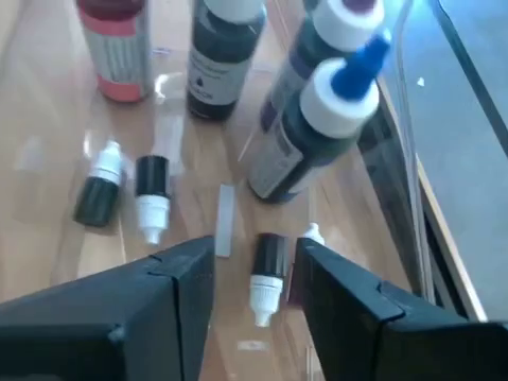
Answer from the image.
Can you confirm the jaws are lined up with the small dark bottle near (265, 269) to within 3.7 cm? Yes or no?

no

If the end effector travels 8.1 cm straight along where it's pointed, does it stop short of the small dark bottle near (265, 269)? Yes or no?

no

